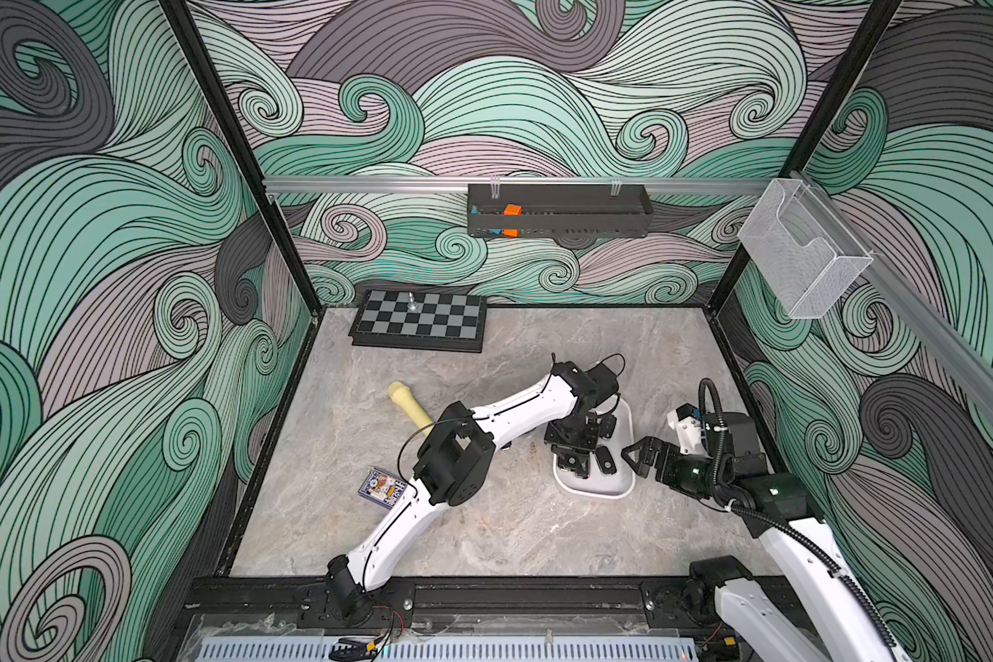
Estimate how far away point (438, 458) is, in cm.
60.3
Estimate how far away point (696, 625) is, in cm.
72.3
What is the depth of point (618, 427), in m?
0.976
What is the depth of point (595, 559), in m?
0.802
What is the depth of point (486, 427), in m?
0.590
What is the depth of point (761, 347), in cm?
107.2
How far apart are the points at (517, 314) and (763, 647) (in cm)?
87.8
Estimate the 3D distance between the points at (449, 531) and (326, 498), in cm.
26.8
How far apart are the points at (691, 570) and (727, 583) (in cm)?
6.8
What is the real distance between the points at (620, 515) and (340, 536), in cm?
56.2
